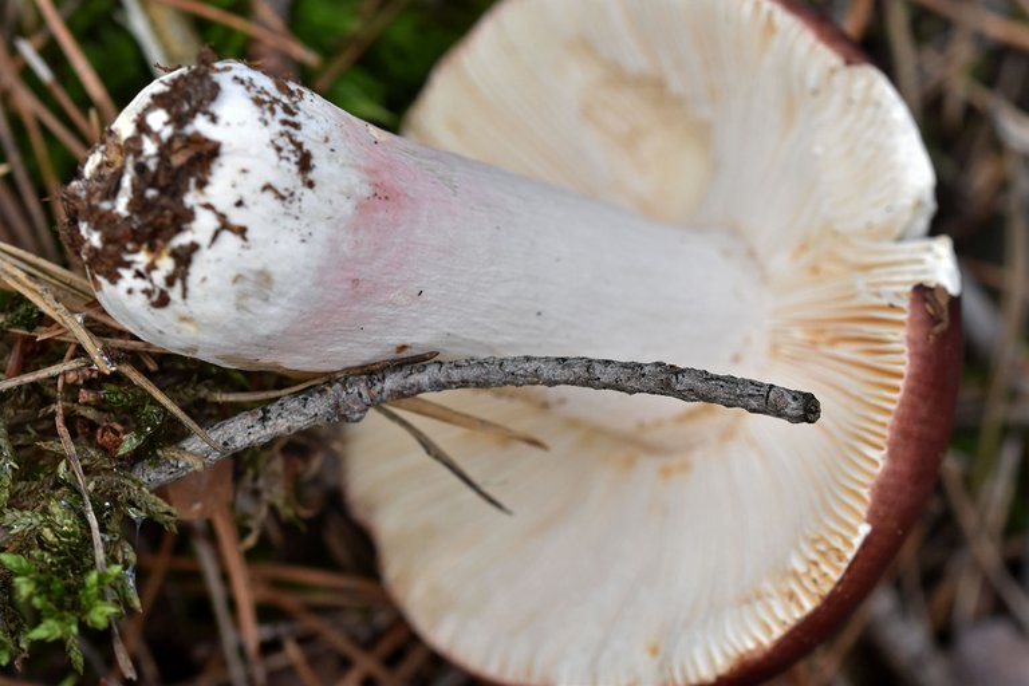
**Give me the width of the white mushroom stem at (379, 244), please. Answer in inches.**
Around 0.9 inches.

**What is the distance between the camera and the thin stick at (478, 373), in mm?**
Around 157 millimeters.

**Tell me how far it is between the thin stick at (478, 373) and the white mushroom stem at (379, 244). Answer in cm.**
Around 1.8 centimeters.

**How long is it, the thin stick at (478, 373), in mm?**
Around 72 millimeters.

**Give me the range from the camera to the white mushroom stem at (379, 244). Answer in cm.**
Around 14.9 centimeters.

